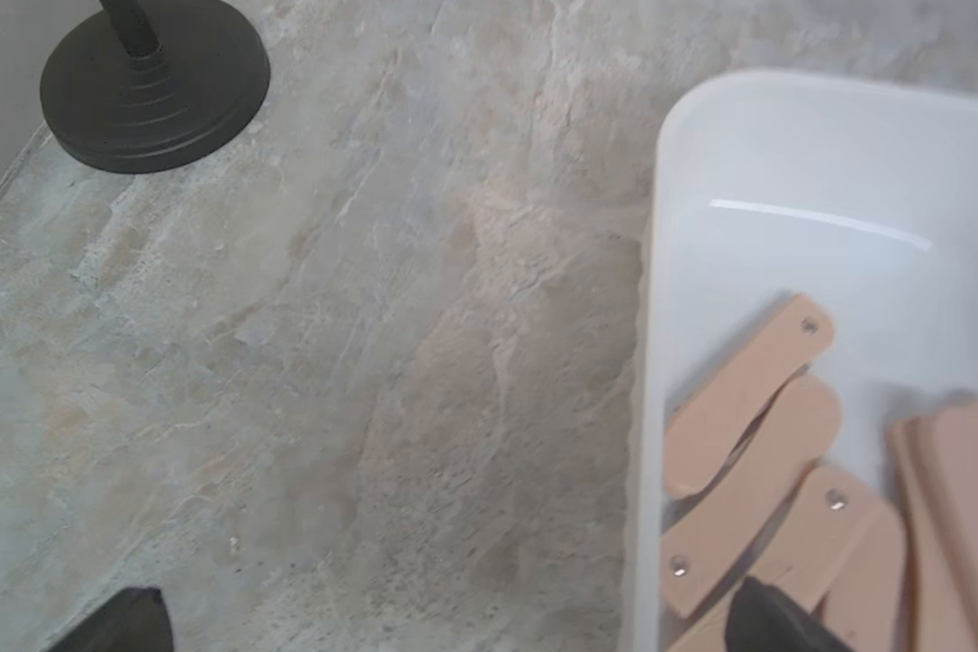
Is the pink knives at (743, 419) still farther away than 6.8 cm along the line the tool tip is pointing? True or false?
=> true
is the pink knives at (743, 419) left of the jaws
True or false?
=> false
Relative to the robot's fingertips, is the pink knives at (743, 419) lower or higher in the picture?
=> higher
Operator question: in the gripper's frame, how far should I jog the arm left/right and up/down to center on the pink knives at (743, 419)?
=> 10.9 cm to the right, then 6.3 cm down
